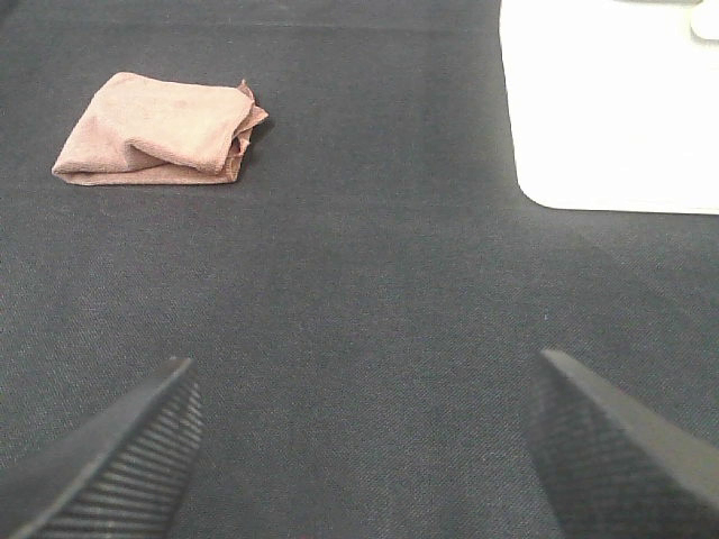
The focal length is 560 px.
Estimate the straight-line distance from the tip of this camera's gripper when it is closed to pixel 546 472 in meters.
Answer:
0.040

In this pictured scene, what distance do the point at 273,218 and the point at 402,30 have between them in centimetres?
31.8

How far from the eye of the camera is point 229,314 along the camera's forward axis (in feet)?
1.377

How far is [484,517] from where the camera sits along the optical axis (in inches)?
12.98

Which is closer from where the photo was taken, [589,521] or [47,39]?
[589,521]

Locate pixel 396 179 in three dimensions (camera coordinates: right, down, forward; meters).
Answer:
(0.033, -0.064, 0.508)

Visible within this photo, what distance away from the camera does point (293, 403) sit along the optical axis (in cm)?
37.6

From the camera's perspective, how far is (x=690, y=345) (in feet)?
1.303

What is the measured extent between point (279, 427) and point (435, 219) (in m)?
0.214

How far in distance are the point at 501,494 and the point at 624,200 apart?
0.263 metres

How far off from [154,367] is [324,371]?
0.118 metres

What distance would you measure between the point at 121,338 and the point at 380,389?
19.0 centimetres

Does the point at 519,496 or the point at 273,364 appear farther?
the point at 273,364

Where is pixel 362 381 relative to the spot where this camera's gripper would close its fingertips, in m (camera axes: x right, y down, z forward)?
(0.002, 0.058, 0.264)

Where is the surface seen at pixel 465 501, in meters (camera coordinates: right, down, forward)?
(0.063, 0.149, 0.335)

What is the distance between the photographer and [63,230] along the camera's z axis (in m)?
0.475

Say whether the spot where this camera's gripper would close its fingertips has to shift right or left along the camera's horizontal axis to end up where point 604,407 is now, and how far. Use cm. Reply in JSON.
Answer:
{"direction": "right", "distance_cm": 3.9}

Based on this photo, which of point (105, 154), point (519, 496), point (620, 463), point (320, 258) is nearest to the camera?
point (620, 463)

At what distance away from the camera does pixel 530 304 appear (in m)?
0.420

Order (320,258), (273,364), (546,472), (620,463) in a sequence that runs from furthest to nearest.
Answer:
(320,258) → (273,364) → (546,472) → (620,463)

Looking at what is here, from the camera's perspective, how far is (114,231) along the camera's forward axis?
0.473 metres

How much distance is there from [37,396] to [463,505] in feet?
0.941

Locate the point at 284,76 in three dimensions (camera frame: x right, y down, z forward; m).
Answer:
(-0.081, -0.187, 0.609)

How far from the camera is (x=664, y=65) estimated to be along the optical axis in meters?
0.569

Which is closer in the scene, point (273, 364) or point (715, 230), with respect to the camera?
point (273, 364)

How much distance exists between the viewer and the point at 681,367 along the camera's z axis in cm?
38.7

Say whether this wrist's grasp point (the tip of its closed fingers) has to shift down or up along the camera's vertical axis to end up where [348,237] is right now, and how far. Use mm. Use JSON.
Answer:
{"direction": "up", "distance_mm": 42}
